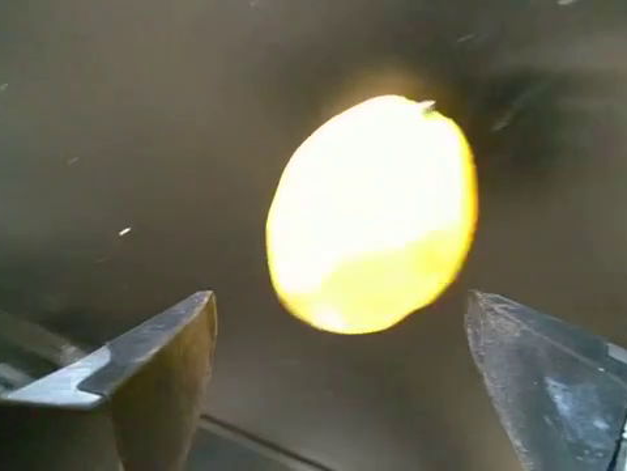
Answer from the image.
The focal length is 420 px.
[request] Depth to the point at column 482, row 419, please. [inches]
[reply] It's roughly 7.3 inches from the lens.
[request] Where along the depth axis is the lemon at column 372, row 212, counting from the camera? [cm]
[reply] That's 11.4 centimeters.
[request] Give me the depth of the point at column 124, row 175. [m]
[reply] Close to 0.166 meters.
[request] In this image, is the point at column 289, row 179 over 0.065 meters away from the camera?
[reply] yep
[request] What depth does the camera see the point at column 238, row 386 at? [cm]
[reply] Looks like 21.3 centimeters.
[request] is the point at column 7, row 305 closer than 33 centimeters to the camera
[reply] yep
